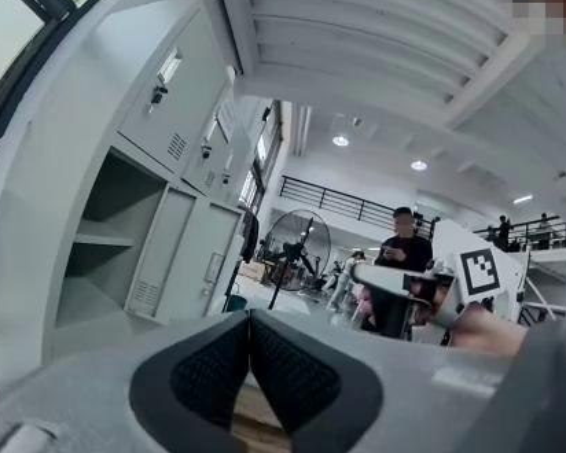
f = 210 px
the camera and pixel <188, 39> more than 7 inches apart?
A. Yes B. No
A
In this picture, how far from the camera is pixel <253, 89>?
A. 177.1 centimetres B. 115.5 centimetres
A
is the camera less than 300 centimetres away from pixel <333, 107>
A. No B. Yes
B
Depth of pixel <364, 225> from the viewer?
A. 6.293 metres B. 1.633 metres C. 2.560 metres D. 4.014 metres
A
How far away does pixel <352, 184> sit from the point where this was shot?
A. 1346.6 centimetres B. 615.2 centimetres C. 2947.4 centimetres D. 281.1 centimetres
B
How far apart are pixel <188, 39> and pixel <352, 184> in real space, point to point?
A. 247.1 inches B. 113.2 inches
A
